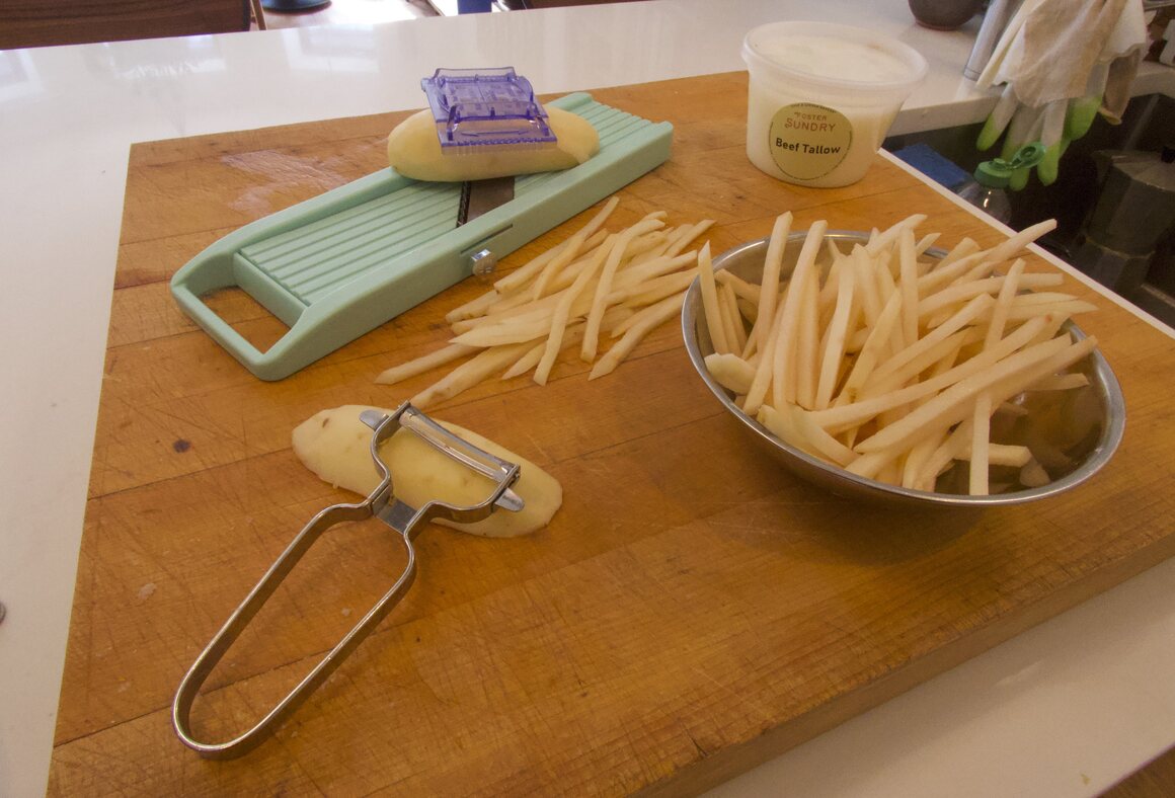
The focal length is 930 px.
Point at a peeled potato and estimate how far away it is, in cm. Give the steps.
Location: (422, 470)
Edge pixels: (295, 432), (556, 510)
Apparent size = sqrt((556 - 295)^2 + (510 - 432)^2) = 272 px
True size ≈ 11.4 cm
Distance from the camera = focal length * true size / apparent size = 930 * 11.4 / 272 = 39.0 cm
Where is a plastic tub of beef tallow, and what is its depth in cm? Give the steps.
Location: (823, 97)
Edge pixels: (748, 156), (897, 42)
Apparent size = sqrt((897 - 748)^2 + (156 - 42)^2) = 188 px
True size ≈ 11.8 cm
Distance from the camera = focal length * true size / apparent size = 930 * 11.8 / 188 = 58.4 cm
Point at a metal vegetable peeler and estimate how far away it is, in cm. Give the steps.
Location: (313, 533)
Edge pixels: (185, 744), (464, 441)
Apparent size = sqrt((464 - 185)^2 + (744 - 441)^2) = 412 px
True size ≈ 15.5 cm
Distance from the camera = focal length * true size / apparent size = 930 * 15.5 / 412 = 35.0 cm
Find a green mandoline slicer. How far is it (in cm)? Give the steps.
Location: (394, 244)
Edge pixels: (192, 319), (673, 132)
Apparent size = sqrt((673 - 192)^2 + (319 - 132)^2) = 516 px
True size ≈ 27.0 cm
Distance from the camera = focal length * true size / apparent size = 930 * 27.0 / 516 = 48.7 cm
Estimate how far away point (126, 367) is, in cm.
43.2
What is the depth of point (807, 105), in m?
0.568
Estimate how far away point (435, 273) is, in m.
0.482
